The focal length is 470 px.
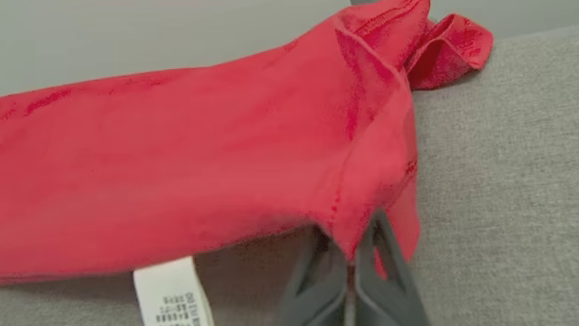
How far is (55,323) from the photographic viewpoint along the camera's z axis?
0.651ft

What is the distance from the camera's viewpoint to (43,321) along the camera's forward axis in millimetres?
202

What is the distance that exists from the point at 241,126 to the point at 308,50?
0.167 feet

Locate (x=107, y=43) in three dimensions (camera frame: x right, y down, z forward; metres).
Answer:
(-0.224, -0.147, 0.618)

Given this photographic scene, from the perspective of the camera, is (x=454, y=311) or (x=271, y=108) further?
(x=271, y=108)

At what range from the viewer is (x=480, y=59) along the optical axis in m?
0.23

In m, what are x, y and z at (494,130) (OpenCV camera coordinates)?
(0.086, -0.014, 0.191)

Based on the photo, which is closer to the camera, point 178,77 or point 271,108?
point 271,108

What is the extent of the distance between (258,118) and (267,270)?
0.08 m

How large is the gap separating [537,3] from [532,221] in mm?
423

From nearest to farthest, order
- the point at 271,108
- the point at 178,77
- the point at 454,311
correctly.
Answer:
the point at 454,311 → the point at 271,108 → the point at 178,77

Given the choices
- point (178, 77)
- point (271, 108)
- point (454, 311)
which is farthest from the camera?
point (178, 77)

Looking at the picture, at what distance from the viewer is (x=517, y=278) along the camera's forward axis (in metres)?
0.14

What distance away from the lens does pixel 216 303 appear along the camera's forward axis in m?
0.17

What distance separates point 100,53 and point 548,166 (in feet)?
1.92

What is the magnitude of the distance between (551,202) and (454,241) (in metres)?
0.04

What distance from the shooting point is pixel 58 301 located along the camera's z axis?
0.684 ft

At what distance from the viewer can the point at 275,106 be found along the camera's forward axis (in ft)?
0.74

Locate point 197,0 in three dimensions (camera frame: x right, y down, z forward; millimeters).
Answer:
(-102, -182, 551)

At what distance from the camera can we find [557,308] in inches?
4.97

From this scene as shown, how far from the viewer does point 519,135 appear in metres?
0.18

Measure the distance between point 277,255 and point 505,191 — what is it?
87 millimetres
